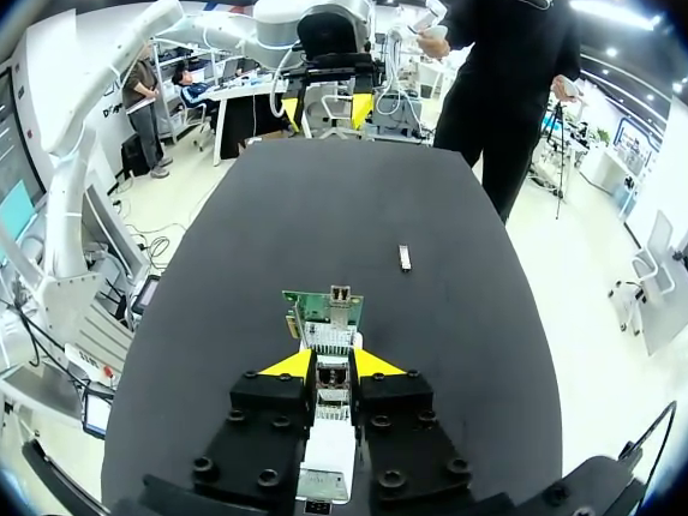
depth at the spot at column 354, row 100 - 0.8 feet
the spot at column 455, row 421 range from camera - 0.8 feet
distance from camera to the spot at column 545, row 209 - 6.2 feet
the spot at column 557, row 282 distance from viewpoint - 4.4 feet
depth to the spot at column 162, row 220 - 5.4 feet
the spot at column 383, row 231 or the spot at column 247, row 79 in front - the spot at column 383, row 231
line length the spot at column 247, row 79 to the spot at column 455, row 421 - 8.0 feet
straight-line distance the spot at column 354, row 100 to the spot at column 383, row 231 - 0.8 feet
